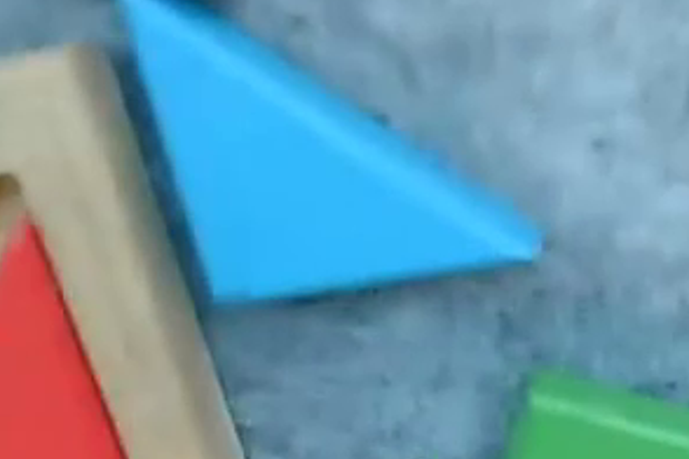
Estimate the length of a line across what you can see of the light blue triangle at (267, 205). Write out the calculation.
Real size ≈ 2.4 cm
Opposite edges: (211, 293), (338, 96)
Size in the image = √((338 − 211)² + (293 − 96)²) = 234 px
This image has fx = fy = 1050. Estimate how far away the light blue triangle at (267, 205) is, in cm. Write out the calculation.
Depth = focal length × real size ÷ size in the image = 1050 × 2.4 ÷ 234 = 10.8 cm
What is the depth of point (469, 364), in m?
0.121
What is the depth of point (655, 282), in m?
0.116
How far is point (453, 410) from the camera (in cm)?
12.3
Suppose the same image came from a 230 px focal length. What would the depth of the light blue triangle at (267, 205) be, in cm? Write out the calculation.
Depth = focal length × real size ÷ size in the image = 230 × 2.4 ÷ 234 = 2.4 cm
